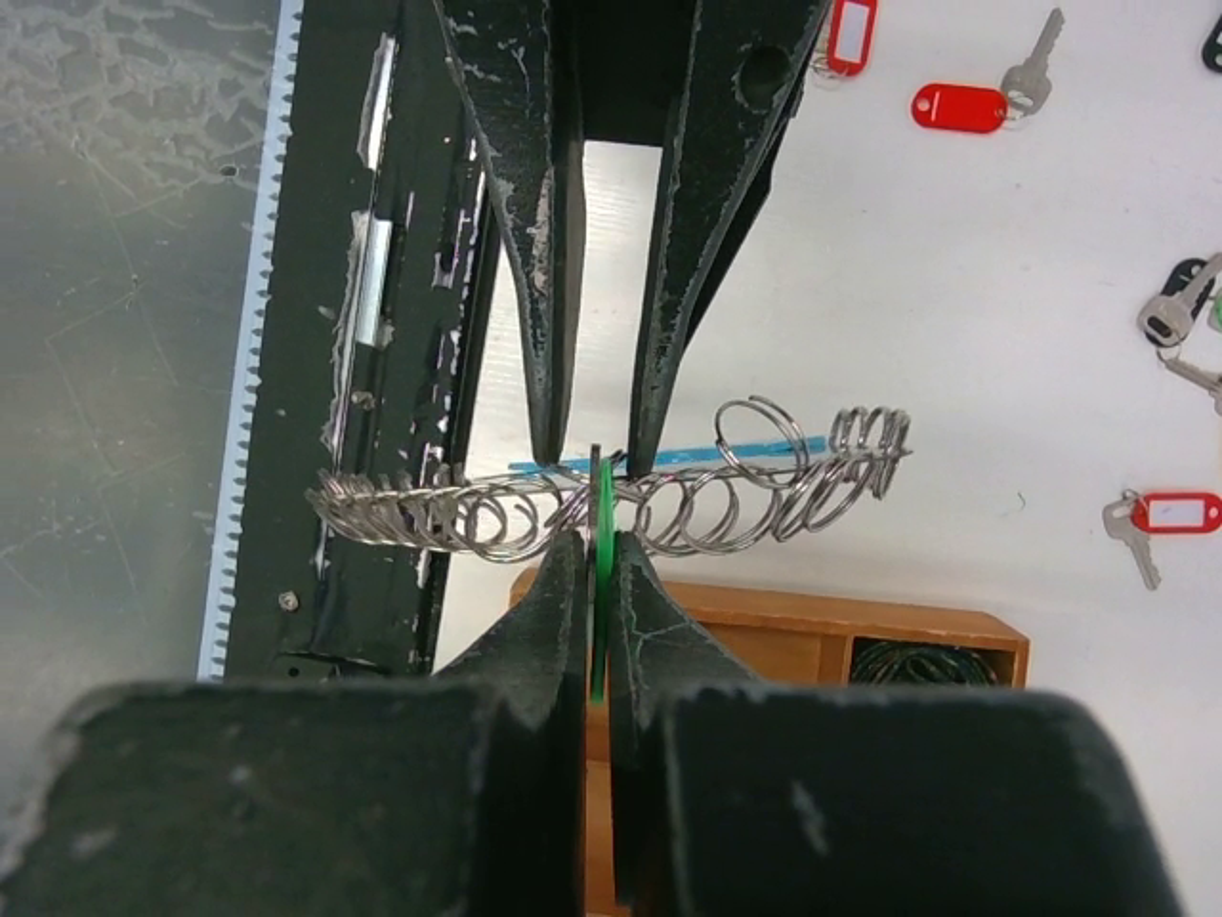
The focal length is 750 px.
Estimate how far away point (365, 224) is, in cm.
41.2
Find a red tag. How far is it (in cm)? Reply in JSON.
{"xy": [850, 39], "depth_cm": 38.8}
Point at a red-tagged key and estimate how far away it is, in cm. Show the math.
Position in the image: (944, 106)
Edge pixels: (911, 103), (1006, 112)
Size in the image = √((1006 − 911)² + (112 − 103)²) = 95 px
Real size ≈ 4.9 cm
Distance = focal length × real size / size in the image = 750 × 4.9 / 95 = 38.7 cm
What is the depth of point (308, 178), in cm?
41.2
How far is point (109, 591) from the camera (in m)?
0.440
